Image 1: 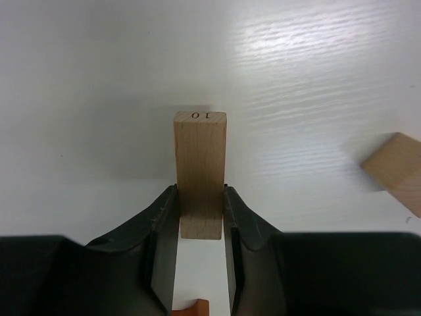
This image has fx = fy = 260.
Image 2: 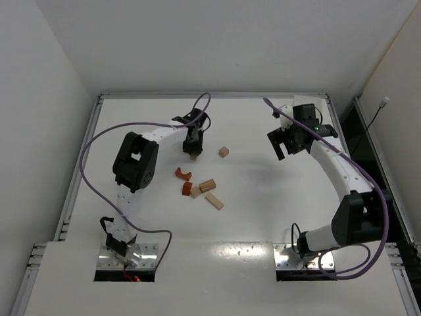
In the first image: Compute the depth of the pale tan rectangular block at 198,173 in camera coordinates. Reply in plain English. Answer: The distance from the camera to the pale tan rectangular block at 198,173 is 5.1 in.
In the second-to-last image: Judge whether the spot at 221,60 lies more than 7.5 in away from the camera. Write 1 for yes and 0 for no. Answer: 0
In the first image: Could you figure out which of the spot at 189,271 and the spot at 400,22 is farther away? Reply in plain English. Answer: As for the spot at 189,271 and the spot at 400,22, the farther away is the spot at 189,271.
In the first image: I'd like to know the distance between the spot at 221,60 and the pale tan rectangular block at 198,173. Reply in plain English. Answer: As the crow flies, the spot at 221,60 to the pale tan rectangular block at 198,173 is 2.3 in.
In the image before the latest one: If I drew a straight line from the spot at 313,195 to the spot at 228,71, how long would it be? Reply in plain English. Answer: The distance of the spot at 313,195 from the spot at 228,71 is about 3.8 in.
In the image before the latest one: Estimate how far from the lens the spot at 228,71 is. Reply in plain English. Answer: The estimated depth of the spot at 228,71 from the camera is 5.3 in.
